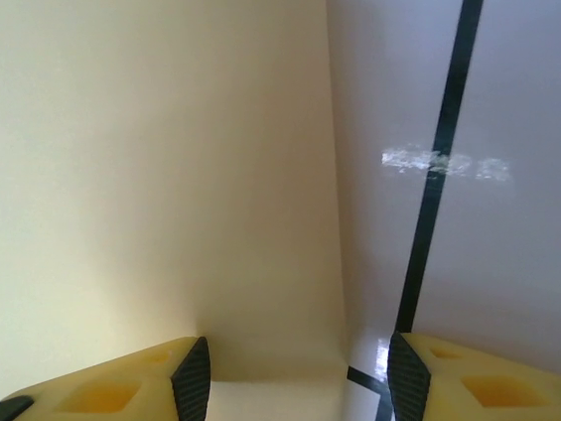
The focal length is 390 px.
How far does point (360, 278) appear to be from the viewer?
98mm

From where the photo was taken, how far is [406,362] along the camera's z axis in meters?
0.080

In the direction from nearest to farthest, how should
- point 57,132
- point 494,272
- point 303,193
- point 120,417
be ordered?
1. point 120,417
2. point 494,272
3. point 303,193
4. point 57,132

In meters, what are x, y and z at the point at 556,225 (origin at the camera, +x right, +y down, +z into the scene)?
(0.053, 0.003, 0.074)

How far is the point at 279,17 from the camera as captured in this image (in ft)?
0.329

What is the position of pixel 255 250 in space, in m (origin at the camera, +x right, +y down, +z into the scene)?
(-0.007, 0.012, 0.114)

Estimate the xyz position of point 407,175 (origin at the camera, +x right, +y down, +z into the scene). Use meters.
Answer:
(0.029, -0.008, 0.088)

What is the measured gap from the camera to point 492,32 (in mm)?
75

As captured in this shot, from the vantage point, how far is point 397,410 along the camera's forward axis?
0.284 feet

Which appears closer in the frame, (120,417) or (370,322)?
(120,417)

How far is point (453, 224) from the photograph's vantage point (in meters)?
0.084

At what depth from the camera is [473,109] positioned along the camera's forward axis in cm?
7.9

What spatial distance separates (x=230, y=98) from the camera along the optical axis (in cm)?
10.9

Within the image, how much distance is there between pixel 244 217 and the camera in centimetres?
11.4

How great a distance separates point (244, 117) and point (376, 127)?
0.124 ft

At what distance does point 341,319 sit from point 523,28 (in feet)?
0.261

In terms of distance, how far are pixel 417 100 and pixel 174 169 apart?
2.80 inches

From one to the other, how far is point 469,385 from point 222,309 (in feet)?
0.240

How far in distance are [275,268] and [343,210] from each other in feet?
0.092

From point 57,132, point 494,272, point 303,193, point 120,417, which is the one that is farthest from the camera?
point 57,132

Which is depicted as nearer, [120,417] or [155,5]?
[120,417]

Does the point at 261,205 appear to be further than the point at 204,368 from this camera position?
Yes
